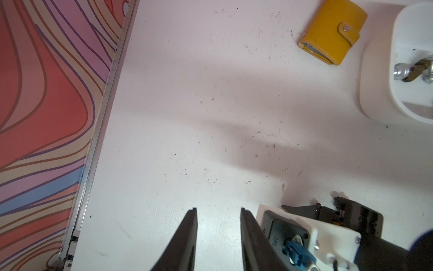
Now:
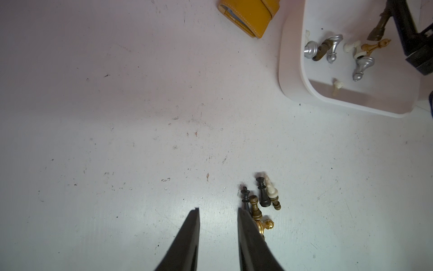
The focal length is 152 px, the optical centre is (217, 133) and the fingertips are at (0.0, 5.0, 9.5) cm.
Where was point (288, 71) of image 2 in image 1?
[373, 93]
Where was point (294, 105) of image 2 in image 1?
[380, 127]
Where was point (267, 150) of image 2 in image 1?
[346, 170]
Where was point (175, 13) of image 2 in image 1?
[263, 53]
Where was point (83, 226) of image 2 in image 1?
[186, 206]
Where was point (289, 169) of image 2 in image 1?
[376, 195]
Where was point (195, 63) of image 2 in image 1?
[276, 88]
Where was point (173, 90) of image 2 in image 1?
[257, 110]
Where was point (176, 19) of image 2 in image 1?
[263, 56]
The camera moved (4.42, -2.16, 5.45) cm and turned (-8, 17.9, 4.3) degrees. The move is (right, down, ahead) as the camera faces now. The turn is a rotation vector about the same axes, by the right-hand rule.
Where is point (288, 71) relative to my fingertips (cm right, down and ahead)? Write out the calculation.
Same point in image 1: (373, 93)
Lens distortion: small
Without the rotation = (373, 93) rotated by (8, -17.9, -4.3) degrees = (298, 72)
Shift in x = 298 - 288 = 10 px
Pixels from centre = 298 - 217 = 81 px
Depth = (focal length * move right - pixels from centre * move ahead) / shift = (152 * 4.42 - 81 * 5.45) / 10 = (671.84 - 441.45) / 10 = 230.39 / 10 = 23.0 cm
Right of the camera ≈ 10.9 cm
Down from the camera ≈ -8.8 cm
From the fingertips = (right, down, depth) - fingertips = (10.9, -8.8, 23.0) - (0.0, 5.0, 9.5) = (10.9, -13.8, 13.5) cm
Between the fingers? no
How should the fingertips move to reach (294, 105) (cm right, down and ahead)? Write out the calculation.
Same point in image 1: (380, 127)
Lens distortion: small
Without the rotation = (380, 127) rotated by (8, -17.9, -4.3) degrees = (302, 101)
Shift in x = 302 - 294 = 8 px, too small to triangulate
Estimated depth ≈ 26.8 cm
Right of the camera ≈ 13.7 cm
Down from the camera ≈ -4.6 cm
From the fingertips = (right, down, depth) - fingertips = (13.7, -4.6, 26.8) - (0.0, 5.0, 9.5) = (13.7, -9.6, 17.3) cm
Between the fingers? no
